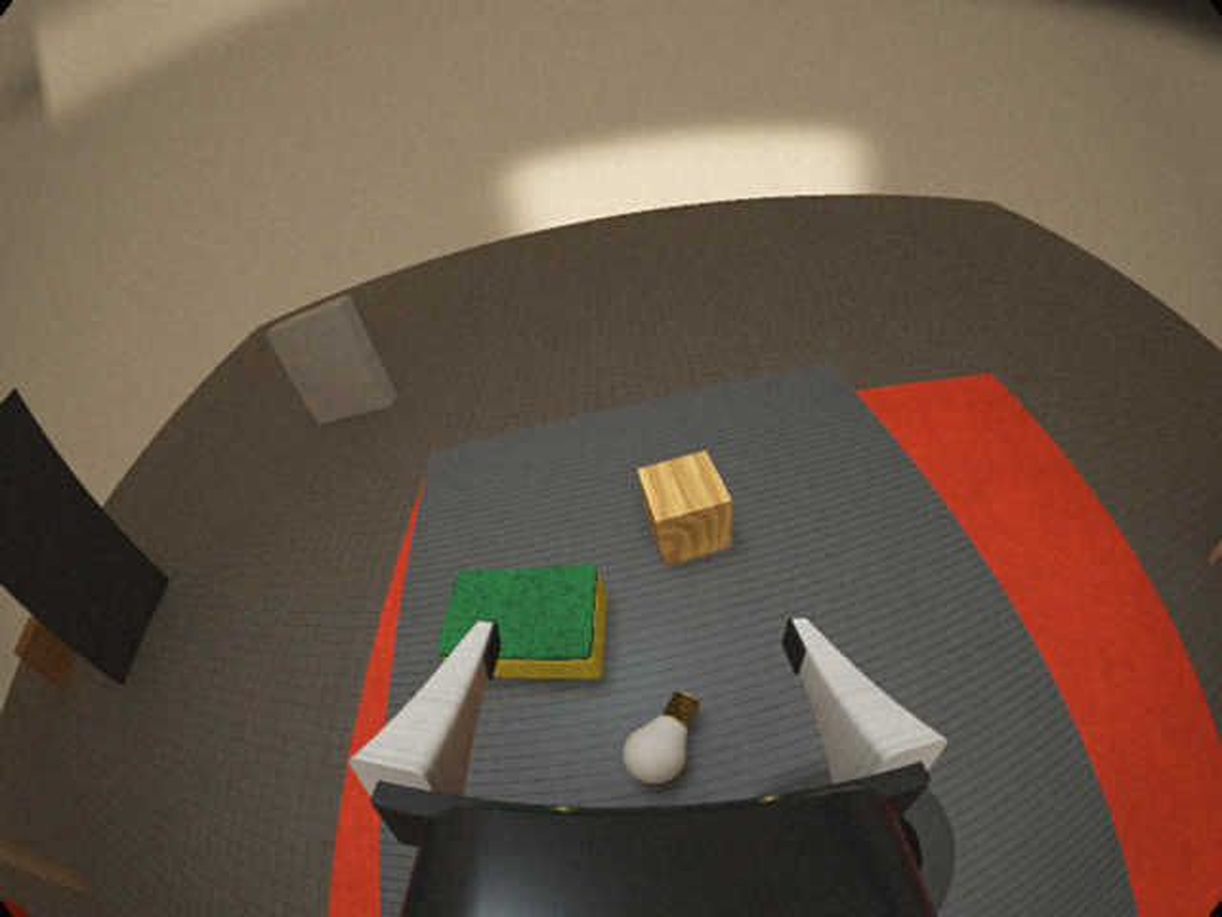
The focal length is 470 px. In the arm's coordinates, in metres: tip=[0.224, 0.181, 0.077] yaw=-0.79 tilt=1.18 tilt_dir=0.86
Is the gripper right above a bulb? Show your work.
Bulb: pixel (661, 742)
Spot straight below the gripper: (673, 735)
Offset right in the image ≈ -0.006 m
Offset up in the image ≈ -0.004 m
Image right, in the arm's axes = (cos(yaw), sin(yaw)) = (cos(-0.79), sin(-0.79)) = (0.704, -0.710)
Image up, in the arm's axes = (-sin(yaw), cos(yaw)) = (0.710, 0.704)
Move = offset right × image right + offset up × image up = -0.006 × (0.704, -0.710) + (-0.004) × (0.710, 0.704) = (-0.007, 0.001) m
New position = tip + move = (0.224, 0.181) + (-0.007, 0.001) = (0.217, 0.182) m
Length of the move = √((-0.007)² + 0.001²) = 0.007 m
Lined up (within 0.02 m)? 0.007 < 0.02, so yes
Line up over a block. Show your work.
Block: pixel (686, 507)
Spot straight below the gripper: (673, 735)
Offset right in the image ≈ 0.019 m
Offset up in the image ≈ 0.134 m
Image right, in the arm's axes = (cos(yaw), sin(yaw)) = (cos(-0.79), sin(-0.79)) = (0.704, -0.710)
Image up, in the arm's axes = (-sin(yaw), cos(yaw)) = (0.710, 0.704)
Move = offset right × image right + offset up × image up = 0.019 × (0.704, -0.710) + 0.134 × (0.710, 0.704) = (0.109, 0.081) m
New position = tip + move = (0.224, 0.181) + (0.109, 0.081) = (0.333, 0.262) m
Length of the move = √(0.109² + 0.081²) = 0.136 m
Lined up before moving (within 0.02 m)? 0.136 ≥ 0.02, so no
